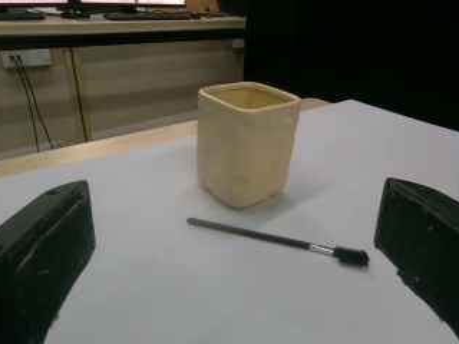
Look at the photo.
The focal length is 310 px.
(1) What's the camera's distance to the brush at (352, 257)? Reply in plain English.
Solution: From where the picture was taken, the brush at (352, 257) is about 26.5 cm away.
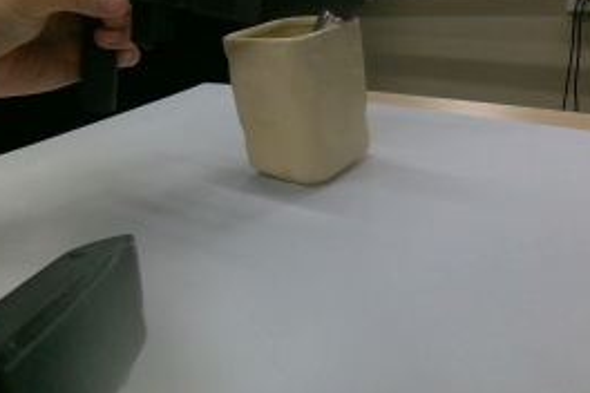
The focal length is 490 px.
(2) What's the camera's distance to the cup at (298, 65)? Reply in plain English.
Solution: From where the picture was taken, the cup at (298, 65) is about 31.6 cm away.
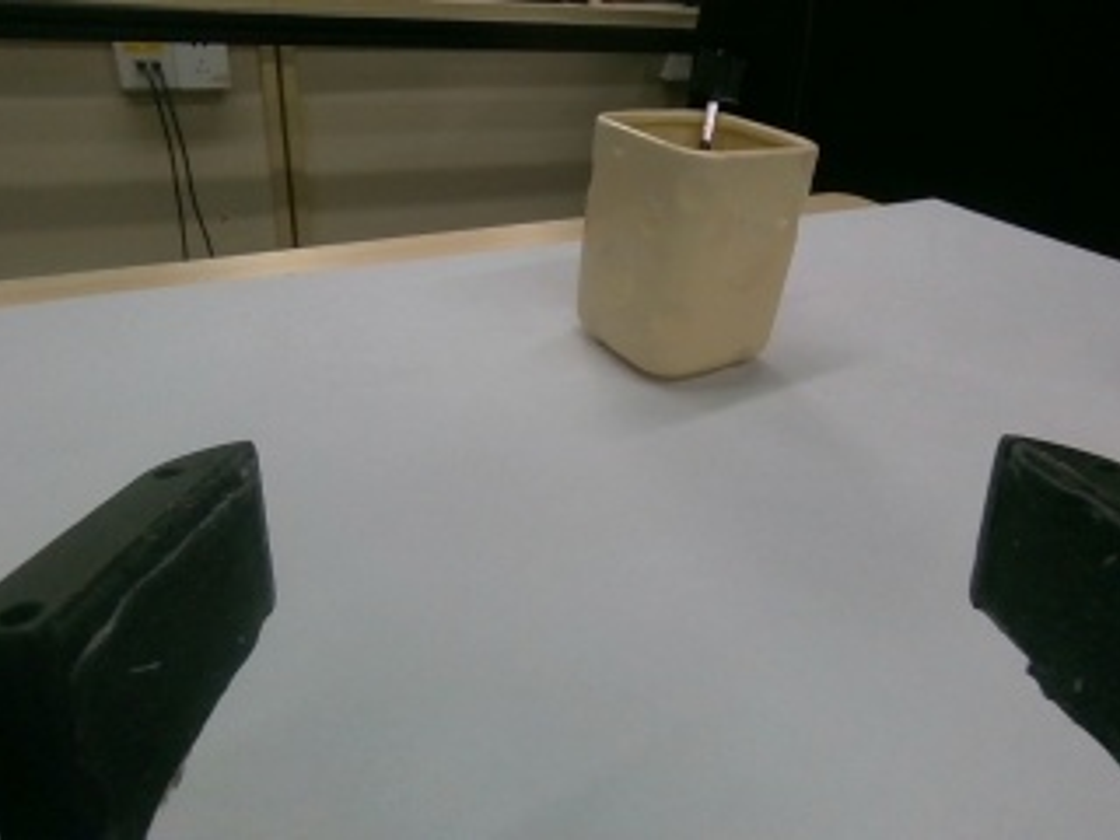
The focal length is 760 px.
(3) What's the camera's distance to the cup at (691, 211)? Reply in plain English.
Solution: From where the picture was taken, the cup at (691, 211) is about 31.5 cm away.
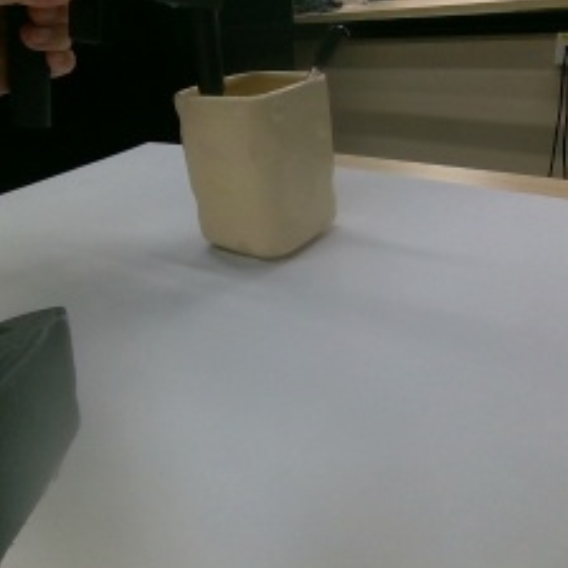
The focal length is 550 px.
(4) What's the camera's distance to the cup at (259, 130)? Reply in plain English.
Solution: From where the picture was taken, the cup at (259, 130) is about 32.3 cm away.
